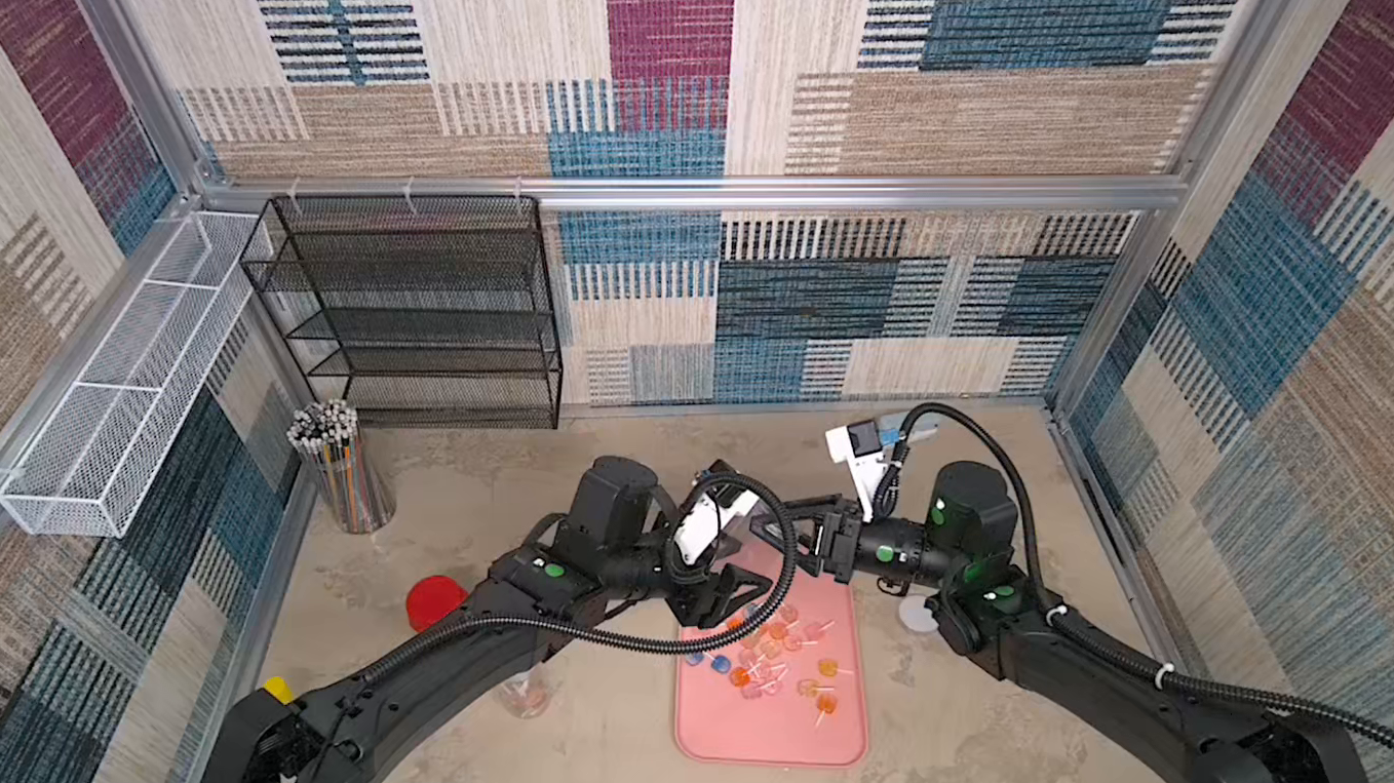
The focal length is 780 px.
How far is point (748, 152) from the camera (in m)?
0.948
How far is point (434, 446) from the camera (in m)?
1.197
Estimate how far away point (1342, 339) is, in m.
0.754
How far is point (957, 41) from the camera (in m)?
0.849
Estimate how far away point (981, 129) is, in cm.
93.0
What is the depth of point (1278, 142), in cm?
82.8
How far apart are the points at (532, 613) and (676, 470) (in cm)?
61.0
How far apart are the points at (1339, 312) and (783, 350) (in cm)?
64.9
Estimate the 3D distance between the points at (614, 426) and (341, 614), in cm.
47.6
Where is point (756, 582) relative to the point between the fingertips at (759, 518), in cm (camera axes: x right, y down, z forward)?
-0.7, 5.9, -3.2
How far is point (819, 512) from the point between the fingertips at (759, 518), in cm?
8.0
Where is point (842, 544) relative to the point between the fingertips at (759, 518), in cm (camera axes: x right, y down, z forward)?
6.5, 2.0, -7.3
